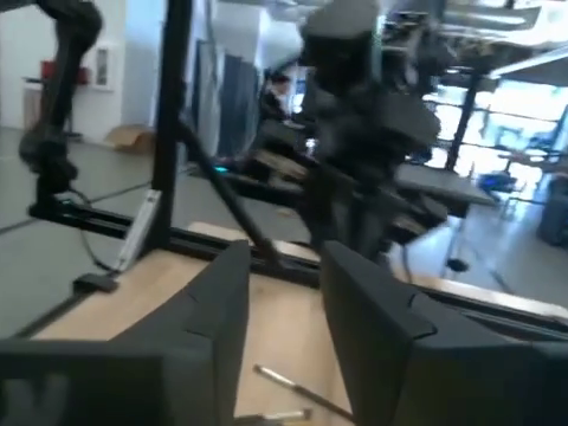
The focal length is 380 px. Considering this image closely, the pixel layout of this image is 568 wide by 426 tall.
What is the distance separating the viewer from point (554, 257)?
424.2 centimetres

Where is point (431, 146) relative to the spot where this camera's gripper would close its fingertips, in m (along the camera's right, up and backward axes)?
(0.107, 0.069, -0.184)

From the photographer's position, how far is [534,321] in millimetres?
657

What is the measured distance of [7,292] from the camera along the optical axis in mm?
1724

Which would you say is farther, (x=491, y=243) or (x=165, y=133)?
(x=491, y=243)

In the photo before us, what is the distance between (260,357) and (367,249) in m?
0.229

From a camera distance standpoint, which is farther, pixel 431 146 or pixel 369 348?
pixel 431 146

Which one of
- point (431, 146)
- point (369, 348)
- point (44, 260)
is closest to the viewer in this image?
point (369, 348)

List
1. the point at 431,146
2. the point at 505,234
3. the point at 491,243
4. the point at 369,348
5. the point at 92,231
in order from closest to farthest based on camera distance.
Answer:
the point at 369,348 < the point at 431,146 < the point at 92,231 < the point at 491,243 < the point at 505,234

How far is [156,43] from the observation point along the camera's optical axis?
5.060 meters

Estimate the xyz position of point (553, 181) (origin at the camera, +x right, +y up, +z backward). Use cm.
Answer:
(307.7, 36.0, -460.8)

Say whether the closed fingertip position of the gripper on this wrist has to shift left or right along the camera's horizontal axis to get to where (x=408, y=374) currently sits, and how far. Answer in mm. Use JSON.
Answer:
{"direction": "right", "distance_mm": 17}

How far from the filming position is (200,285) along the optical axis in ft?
0.248

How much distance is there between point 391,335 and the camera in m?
0.066

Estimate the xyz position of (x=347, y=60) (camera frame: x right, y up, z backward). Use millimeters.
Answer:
(51, 124, -318)

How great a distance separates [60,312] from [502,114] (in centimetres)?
527.5

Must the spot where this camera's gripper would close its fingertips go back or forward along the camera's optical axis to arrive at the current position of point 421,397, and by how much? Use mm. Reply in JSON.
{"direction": "back", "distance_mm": 52}

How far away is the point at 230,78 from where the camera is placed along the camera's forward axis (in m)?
5.164

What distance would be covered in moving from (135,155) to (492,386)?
5.457 meters

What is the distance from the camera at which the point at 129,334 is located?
0.058 meters

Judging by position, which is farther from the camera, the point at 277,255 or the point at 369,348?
the point at 277,255

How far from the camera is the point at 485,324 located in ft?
2.048

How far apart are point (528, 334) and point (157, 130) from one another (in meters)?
0.669

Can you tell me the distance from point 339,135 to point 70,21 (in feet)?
1.938

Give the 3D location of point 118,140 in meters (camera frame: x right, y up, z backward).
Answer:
(-2.219, 0.978, -4.976)

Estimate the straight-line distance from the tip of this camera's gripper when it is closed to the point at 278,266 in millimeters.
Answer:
558

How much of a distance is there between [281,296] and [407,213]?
316 millimetres
